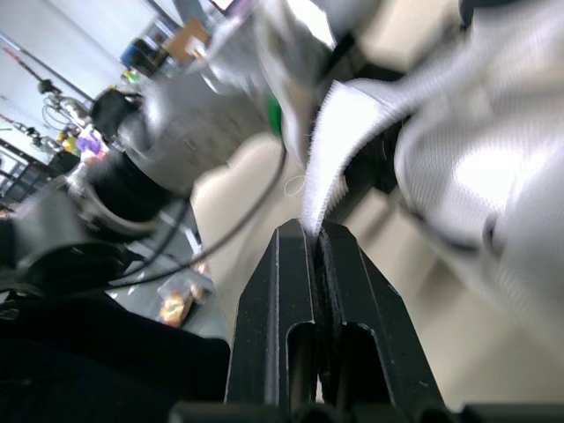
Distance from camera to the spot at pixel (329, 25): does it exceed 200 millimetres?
Nope.
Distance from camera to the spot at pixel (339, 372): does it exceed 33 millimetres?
Yep.
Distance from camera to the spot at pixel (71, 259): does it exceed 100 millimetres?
Yep.
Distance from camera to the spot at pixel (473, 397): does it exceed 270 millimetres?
Nope.
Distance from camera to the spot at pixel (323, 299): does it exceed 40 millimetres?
Yep.
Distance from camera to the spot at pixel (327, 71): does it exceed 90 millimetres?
Yep.
